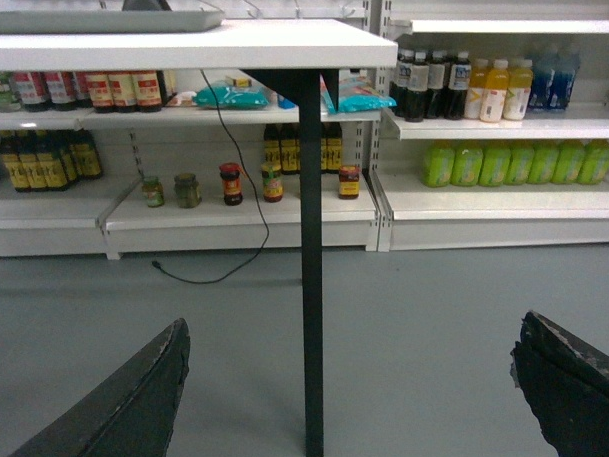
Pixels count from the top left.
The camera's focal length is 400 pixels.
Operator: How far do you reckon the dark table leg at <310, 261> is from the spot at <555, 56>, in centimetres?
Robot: roughly 127.4 centimetres
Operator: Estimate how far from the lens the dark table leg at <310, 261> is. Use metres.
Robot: 0.683 metres or so.
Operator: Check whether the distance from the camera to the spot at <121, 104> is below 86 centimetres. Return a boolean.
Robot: False
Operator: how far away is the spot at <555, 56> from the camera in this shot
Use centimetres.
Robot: The spot at <555, 56> sits about 136.6 centimetres away.
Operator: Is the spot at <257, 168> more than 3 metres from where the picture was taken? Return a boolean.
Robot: False
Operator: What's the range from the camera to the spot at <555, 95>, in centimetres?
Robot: The camera is 141.4 centimetres from the spot at <555, 95>.
